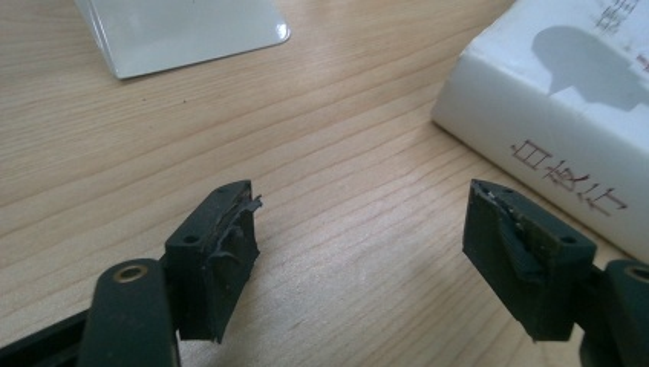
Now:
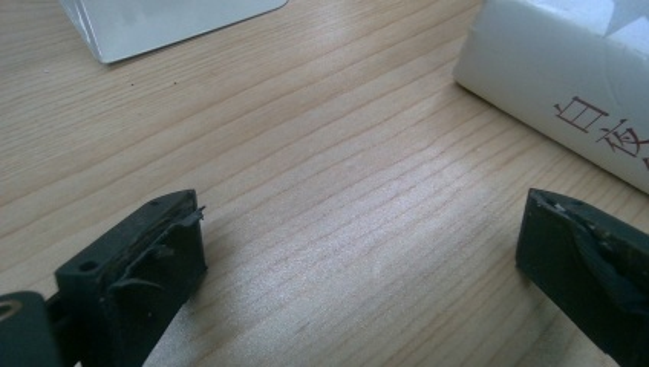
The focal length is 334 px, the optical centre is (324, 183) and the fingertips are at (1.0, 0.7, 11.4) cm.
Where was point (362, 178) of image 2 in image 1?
[351, 197]
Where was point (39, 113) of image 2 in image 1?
[52, 119]
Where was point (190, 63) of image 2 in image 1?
[199, 85]
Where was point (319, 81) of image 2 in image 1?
[315, 110]
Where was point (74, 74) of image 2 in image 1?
[87, 85]
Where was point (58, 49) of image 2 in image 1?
[73, 61]
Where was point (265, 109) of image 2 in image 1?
[267, 131]
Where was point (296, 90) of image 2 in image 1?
[295, 117]
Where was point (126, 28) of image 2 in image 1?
[141, 47]
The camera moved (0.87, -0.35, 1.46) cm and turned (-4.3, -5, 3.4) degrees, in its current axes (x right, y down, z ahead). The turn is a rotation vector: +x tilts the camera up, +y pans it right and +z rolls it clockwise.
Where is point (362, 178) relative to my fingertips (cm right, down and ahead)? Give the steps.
In image 1: (351, 197)
Lens distortion: small
Without the rotation = (351, 197) rotated by (4.3, 5, -3.4) degrees = (381, 169)
Shift in x = 381 - 362 = 19 px
Pixels from centre = 381 - 324 = 57 px
Depth = (focal length * move right - pixels from centre * move ahead) / shift = (334 * 0.87 - 57 * 1.46) / 19 = (290.58 - 83.22) / 19 = 207.36 / 19 = 10.9 cm
Right of the camera = (x - centre x) * depth / focal length = (362 - 324) * 10.9 / 334 = 1.2 cm
Down from the camera = (y - centre y) * depth / focal length = (178 - 183) * 10.9 / 334 = -0.2 cm
Offset = (right, down, depth) - fingertips = (1.2, -0.2, 10.9) - (1.0, 0.7, 11.4) = (0.2, -0.9, -0.5) cm
Is that point where the fingertips would close? maybe
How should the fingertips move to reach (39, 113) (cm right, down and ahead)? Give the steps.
In image 1: (52, 119)
Lens distortion: small
Without the rotation = (52, 119) rotated by (4.3, 5, -3.4) degrees = (90, 112)
Shift in x = 90 - 39 = 51 px
Pixels from centre = 90 - 324 = -234 px
Depth = (focal length * move right - pixels from centre * move ahead) / shift = (334 * 0.87 - (-234) * 1.46) / 51 = (290.58 - (-341.64)) / 51 = 632.22 / 51 = 12.4 cm
Right of the camera ≈ -10.8 cm
Down from the camera ≈ -2.6 cm
Offset = (right, down, depth) - fingertips = (-10.8, -2.6, 12.4) - (1.0, 0.7, 11.4) = (-11.8, -3.3, 1.0) cm
Is that point where the fingertips would close? no
